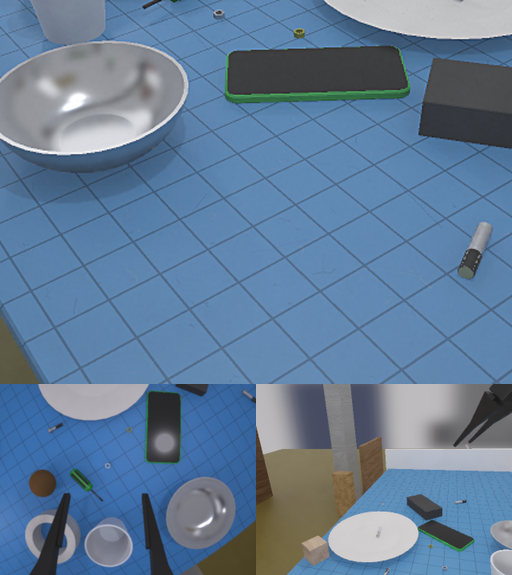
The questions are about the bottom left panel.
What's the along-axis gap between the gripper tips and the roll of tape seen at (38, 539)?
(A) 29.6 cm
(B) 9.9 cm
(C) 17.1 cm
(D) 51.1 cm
B
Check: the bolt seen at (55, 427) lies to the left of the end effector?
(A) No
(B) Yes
B
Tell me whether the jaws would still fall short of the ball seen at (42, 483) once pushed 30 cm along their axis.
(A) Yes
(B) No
B
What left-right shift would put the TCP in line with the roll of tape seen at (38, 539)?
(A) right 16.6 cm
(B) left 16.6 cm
B
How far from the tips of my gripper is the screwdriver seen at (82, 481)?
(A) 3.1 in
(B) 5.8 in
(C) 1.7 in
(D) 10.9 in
D
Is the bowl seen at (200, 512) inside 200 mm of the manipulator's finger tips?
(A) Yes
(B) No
B
